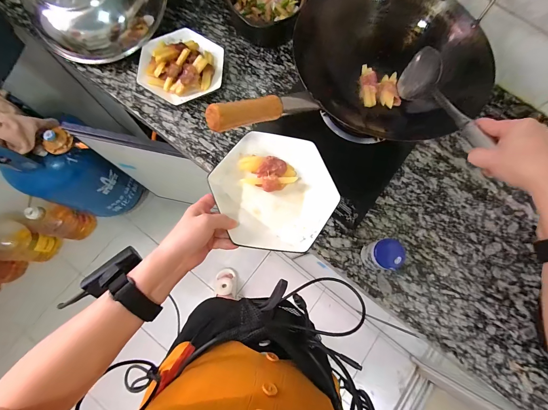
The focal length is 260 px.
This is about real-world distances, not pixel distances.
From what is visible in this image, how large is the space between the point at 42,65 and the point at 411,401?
197.5cm

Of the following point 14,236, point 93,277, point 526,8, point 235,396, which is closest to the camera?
point 235,396

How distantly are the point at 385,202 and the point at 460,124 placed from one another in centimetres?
23.4

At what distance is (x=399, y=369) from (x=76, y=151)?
64.78 inches

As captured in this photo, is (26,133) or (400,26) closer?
(400,26)

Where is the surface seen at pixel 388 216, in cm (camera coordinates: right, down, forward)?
(25.8, 2.5, 59.4)

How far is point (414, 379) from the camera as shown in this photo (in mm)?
1248

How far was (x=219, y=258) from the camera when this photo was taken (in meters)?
1.258

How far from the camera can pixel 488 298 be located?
1.844 ft

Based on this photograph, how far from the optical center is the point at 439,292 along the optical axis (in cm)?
55.9

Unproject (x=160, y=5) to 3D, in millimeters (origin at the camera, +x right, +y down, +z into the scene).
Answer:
(-273, -482, 633)

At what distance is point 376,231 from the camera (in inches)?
22.97

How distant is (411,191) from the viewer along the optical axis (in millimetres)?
611

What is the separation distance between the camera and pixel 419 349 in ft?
4.312

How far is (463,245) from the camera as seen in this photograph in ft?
1.927

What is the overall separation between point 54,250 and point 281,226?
1.373m

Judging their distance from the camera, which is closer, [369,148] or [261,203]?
[261,203]

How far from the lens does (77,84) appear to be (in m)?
1.004

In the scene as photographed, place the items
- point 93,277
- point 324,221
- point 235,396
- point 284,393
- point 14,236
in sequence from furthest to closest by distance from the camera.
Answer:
point 14,236, point 324,221, point 93,277, point 284,393, point 235,396

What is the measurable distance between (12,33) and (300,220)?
97.8 centimetres

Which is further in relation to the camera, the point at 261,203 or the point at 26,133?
the point at 26,133

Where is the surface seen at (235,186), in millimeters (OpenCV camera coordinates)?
(-64, -30, 431)

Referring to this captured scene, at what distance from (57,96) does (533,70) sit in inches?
53.28
